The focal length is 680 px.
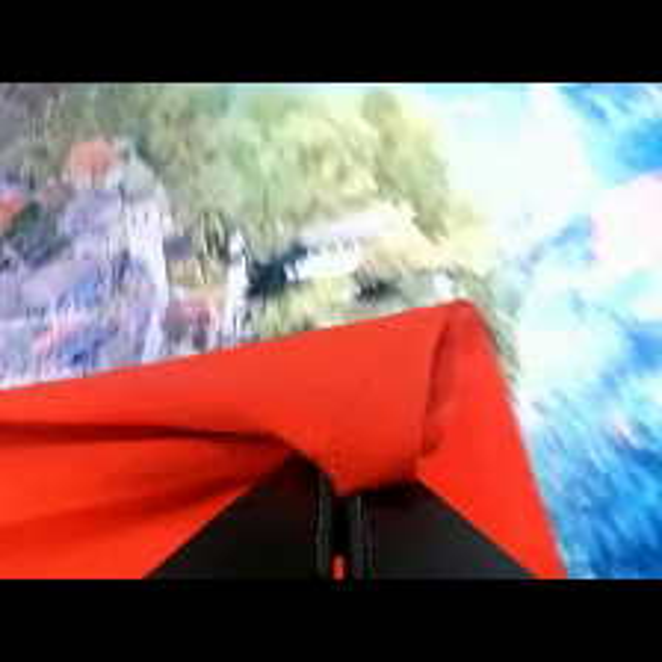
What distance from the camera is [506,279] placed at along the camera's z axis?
26.8 centimetres

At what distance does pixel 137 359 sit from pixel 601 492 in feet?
0.680

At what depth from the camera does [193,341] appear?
0.311 metres

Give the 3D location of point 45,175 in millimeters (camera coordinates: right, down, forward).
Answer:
(-122, -97, 341)

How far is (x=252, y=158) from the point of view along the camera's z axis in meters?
0.306

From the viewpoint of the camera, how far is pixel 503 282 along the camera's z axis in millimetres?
269

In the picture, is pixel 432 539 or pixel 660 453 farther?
pixel 660 453

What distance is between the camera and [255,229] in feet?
1.000

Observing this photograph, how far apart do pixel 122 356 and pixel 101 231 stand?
6.2 centimetres

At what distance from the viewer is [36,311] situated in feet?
1.119

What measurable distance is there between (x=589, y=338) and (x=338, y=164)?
126mm

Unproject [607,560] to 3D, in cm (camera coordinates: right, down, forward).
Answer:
(12.0, 7.2, 25.5)

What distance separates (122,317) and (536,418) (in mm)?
192

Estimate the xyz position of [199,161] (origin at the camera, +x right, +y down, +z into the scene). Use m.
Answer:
(-0.041, -0.096, 0.315)

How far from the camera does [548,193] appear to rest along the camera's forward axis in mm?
264

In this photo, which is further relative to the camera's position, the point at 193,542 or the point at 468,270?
the point at 468,270

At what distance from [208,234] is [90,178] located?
0.234ft

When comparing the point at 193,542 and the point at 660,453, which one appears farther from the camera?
the point at 660,453

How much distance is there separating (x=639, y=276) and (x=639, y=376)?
0.037 m

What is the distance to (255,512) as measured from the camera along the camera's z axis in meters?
0.122

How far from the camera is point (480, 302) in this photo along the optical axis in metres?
0.272
